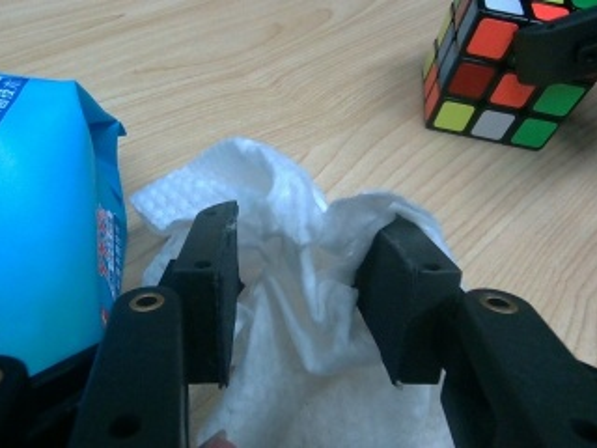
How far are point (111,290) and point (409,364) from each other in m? 0.078 m.
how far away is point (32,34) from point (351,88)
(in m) 0.176 m.
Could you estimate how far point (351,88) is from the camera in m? 0.215 m.
